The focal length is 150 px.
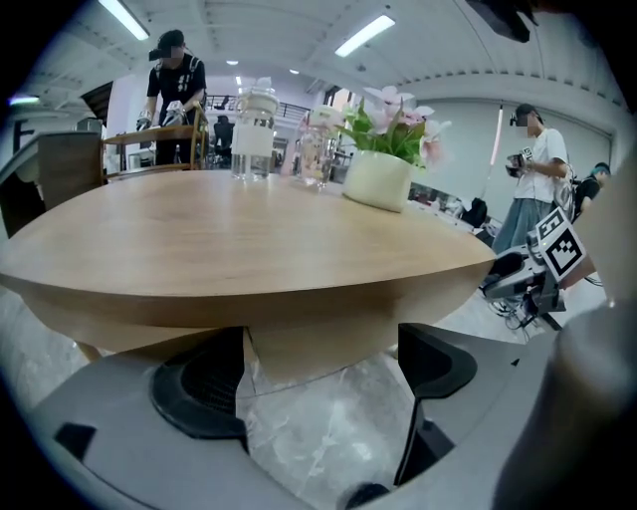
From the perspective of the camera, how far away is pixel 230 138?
8.809ft

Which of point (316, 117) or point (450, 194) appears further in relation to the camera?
point (450, 194)

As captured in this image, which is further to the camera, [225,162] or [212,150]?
[225,162]

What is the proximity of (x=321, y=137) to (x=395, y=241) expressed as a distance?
30.0 centimetres

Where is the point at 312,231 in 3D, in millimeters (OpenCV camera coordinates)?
(-5, -11, 81)

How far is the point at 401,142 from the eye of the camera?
0.177 m

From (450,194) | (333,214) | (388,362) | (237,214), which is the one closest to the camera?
(237,214)

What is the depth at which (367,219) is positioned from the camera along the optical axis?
5.09 inches

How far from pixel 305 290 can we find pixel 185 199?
13.0cm

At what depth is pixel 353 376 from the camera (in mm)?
372

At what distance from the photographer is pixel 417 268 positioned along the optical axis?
67 mm

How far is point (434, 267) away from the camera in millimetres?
73

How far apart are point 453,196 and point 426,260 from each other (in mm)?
2957

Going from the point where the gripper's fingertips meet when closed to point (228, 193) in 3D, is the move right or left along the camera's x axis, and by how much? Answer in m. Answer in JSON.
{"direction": "left", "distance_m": 0.097}

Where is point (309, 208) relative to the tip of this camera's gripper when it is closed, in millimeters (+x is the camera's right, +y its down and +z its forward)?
(-19, -90, 11)

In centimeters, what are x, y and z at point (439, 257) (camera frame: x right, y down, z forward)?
(8.0, 0.3, 8.8)

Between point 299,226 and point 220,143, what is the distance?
406.0 centimetres

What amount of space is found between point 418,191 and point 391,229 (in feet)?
10.407

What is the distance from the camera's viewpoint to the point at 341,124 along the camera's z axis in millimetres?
255

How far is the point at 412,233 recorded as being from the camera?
0.123 metres

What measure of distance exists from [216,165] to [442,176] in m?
4.607

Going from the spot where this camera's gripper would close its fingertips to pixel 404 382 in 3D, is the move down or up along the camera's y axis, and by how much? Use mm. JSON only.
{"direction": "down", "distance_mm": 365}

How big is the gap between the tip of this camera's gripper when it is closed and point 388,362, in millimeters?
497

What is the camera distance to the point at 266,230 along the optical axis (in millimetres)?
71

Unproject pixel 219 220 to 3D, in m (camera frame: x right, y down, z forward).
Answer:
(-0.055, -0.017, 0.071)

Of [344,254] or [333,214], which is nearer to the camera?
[344,254]

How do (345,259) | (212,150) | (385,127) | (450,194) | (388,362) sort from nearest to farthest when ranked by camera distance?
1. (345,259)
2. (385,127)
3. (388,362)
4. (450,194)
5. (212,150)
